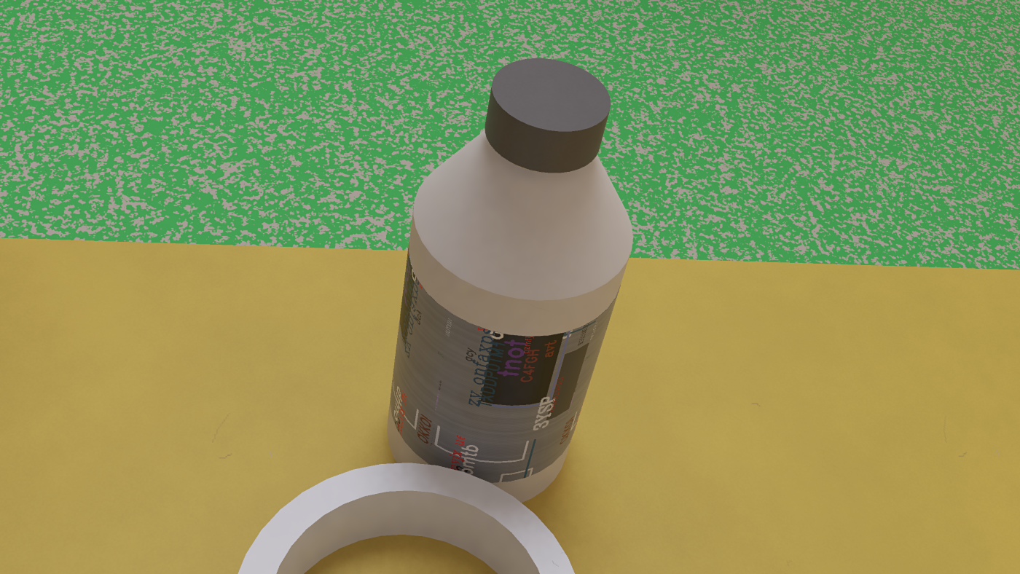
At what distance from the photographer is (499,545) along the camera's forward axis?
332 millimetres

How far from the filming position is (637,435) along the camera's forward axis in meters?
0.386

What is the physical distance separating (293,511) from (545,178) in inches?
4.73

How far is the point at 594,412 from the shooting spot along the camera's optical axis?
0.391 metres

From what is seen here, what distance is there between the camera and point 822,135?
1978 millimetres

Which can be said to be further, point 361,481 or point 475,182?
point 361,481

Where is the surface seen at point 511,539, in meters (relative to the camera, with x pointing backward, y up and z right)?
(-0.326, -0.073, 0.001)

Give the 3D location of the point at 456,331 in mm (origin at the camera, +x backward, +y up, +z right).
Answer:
(-303, -12, -14)

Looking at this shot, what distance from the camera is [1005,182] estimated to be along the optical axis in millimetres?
1963

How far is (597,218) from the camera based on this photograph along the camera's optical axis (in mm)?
291

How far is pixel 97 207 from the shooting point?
158.6 centimetres

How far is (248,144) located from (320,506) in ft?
4.846

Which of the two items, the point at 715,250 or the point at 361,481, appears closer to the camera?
the point at 361,481

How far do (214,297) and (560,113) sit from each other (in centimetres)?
17.9

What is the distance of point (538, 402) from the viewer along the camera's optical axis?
0.321 metres

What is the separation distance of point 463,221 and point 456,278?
1.5 centimetres

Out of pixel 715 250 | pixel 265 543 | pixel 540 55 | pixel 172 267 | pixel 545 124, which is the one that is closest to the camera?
pixel 545 124
